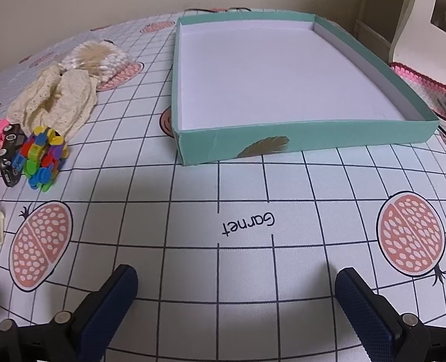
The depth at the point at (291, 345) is 88 mm.
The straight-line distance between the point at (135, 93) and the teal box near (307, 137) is 173 mm.
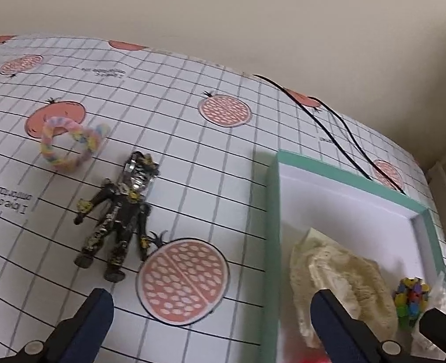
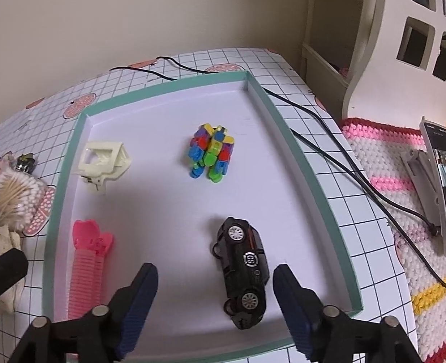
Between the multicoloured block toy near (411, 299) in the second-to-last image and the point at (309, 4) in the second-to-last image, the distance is 404 mm.
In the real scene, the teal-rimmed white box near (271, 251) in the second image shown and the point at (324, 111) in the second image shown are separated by 294 mm, point to point.
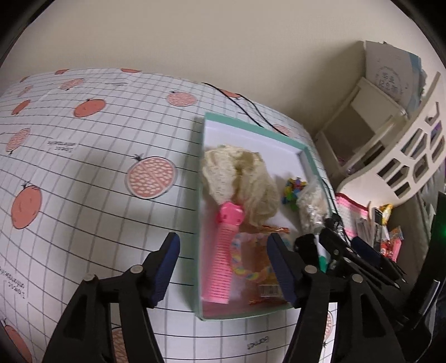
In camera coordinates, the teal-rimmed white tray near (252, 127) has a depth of 301 mm.
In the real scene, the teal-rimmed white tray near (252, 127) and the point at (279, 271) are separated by 271 mm, point to point.
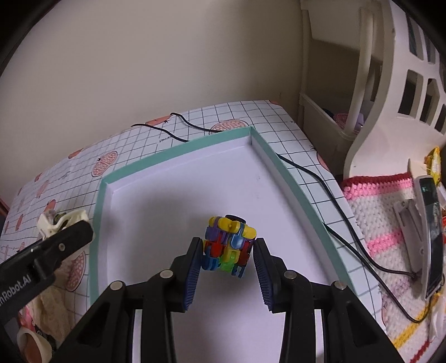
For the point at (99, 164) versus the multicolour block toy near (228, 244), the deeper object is the point at (99, 164).
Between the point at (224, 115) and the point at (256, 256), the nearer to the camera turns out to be the point at (256, 256).
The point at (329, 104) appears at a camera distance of 358 mm.
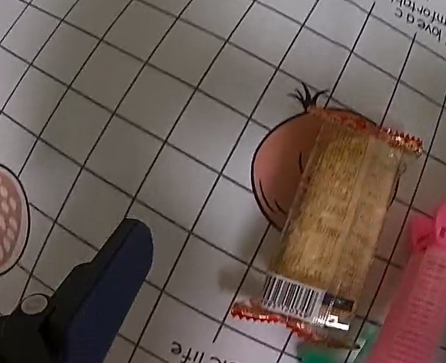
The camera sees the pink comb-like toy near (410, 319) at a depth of 126 mm.
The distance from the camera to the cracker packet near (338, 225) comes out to 144 mm.
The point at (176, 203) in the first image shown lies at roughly 139 mm from the camera.
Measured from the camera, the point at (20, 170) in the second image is 196 mm away.
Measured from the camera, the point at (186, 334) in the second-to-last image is 111 mm away.
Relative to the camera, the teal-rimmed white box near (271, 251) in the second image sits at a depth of 199 mm.
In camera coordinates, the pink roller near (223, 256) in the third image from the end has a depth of 159 mm.
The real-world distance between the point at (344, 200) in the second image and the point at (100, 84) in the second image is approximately 319 mm.
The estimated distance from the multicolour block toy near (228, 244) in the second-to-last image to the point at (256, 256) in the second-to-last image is 20 mm.
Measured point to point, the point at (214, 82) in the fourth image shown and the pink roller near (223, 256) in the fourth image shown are 459 mm apart.
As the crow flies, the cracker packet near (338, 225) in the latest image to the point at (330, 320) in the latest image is 38 mm.
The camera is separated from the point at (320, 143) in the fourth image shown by 516 mm.
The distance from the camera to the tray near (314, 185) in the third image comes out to 168 mm.
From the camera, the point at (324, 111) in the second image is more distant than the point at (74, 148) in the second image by 176 mm.
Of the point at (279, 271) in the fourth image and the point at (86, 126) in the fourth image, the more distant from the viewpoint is the point at (86, 126) in the fourth image.
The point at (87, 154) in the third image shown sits 199 mm from the camera.
